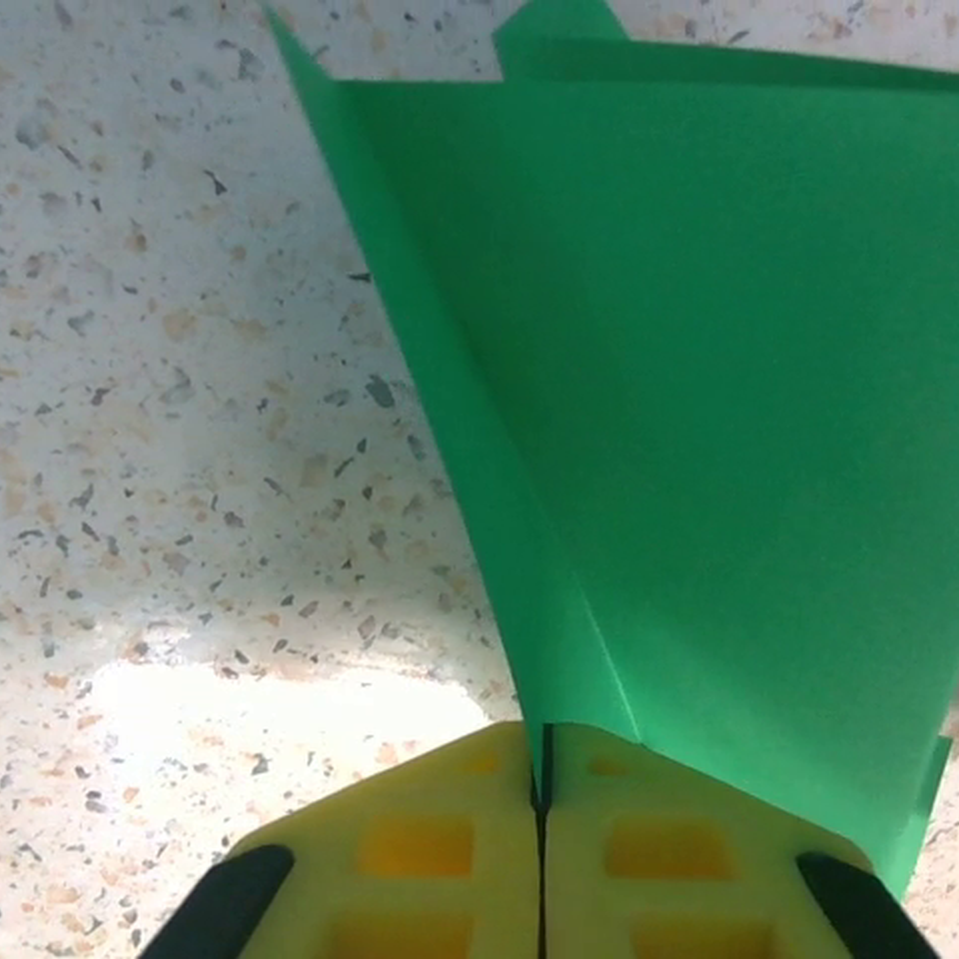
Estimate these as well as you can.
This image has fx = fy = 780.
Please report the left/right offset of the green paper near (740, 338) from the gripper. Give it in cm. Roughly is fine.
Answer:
Roughly 3 centimeters right for the green paper near (740, 338).
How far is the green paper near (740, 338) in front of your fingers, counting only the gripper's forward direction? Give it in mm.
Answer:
About 49 millimeters along the axis.
